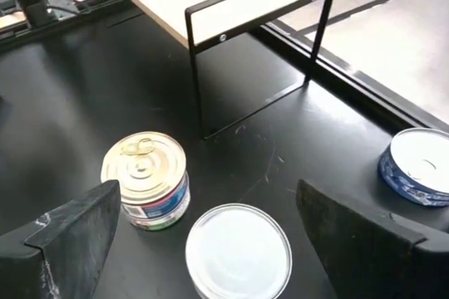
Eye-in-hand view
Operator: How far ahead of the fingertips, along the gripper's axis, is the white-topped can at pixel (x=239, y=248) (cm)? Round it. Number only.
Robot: 9
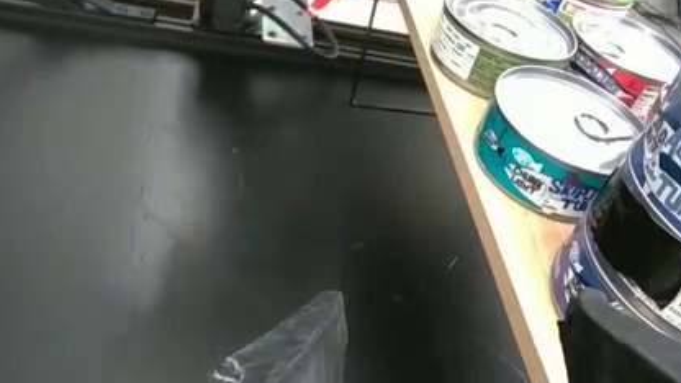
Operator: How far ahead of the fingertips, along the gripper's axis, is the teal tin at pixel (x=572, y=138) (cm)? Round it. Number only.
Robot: 16
